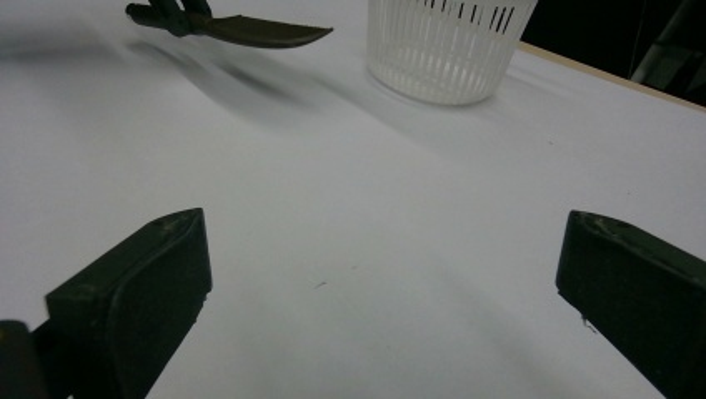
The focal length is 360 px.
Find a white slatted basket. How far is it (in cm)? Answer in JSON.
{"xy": [442, 42], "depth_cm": 27.4}
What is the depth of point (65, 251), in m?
0.174
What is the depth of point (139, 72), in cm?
31.5
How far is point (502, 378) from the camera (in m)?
0.144
